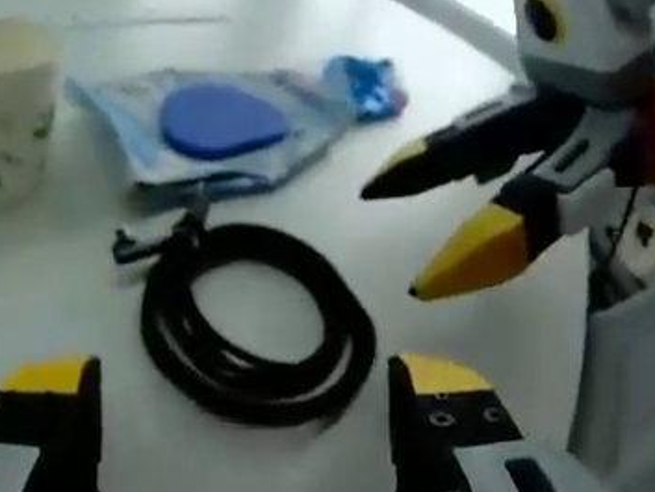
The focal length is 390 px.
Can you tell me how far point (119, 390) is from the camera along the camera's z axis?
0.13 metres

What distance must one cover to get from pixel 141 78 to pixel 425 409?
0.905ft

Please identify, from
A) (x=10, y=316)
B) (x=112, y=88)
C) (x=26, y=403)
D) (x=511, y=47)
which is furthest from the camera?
(x=511, y=47)

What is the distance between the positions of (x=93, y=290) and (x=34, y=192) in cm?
6.8

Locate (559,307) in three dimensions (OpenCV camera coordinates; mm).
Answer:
(216, 61, 314)

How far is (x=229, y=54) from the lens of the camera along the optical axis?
380 mm

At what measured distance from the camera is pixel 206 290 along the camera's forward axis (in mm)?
178

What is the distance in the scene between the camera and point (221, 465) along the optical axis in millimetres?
128

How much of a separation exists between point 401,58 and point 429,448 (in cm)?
75.4

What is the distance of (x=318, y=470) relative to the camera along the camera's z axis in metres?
0.14

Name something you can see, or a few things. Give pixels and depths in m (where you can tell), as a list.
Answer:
- coiled black cable [190, 349]
- small blue packet [366, 88]: 0.411 m

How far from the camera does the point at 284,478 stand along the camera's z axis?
13.5 cm

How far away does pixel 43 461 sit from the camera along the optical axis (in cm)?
5.5

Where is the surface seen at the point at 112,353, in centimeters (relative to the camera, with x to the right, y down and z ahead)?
(-8.2, 4.5, 13.5)

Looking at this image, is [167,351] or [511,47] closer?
[167,351]

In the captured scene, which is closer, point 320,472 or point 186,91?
point 320,472

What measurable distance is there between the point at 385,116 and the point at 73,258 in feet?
1.15

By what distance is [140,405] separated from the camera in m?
0.13
